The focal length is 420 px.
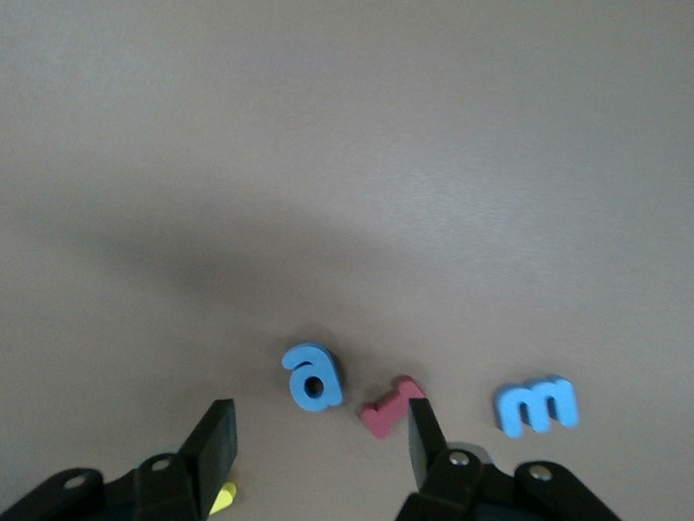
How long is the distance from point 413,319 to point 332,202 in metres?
0.070

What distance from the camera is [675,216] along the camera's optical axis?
20.2cm

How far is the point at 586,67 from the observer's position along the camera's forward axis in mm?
197

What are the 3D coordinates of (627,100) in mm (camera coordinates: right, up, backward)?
(132, 77, -198)

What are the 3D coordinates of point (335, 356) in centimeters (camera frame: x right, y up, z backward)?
(-0.7, -4.7, -21.1)

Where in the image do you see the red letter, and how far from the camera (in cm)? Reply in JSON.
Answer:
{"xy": [387, 406], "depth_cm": 20.5}

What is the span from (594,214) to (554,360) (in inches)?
2.94

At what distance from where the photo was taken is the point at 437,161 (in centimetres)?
20.2

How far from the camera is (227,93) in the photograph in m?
0.201

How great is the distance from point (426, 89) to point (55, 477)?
0.652 ft

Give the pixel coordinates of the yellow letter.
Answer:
[223, 499]

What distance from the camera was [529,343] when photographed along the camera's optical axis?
0.208 meters

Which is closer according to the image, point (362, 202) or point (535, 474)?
point (535, 474)

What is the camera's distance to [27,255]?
21.0cm

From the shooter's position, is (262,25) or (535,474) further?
(262,25)

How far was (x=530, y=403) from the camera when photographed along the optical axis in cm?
20.3

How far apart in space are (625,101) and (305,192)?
6.25 inches

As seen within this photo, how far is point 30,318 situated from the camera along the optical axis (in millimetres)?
212
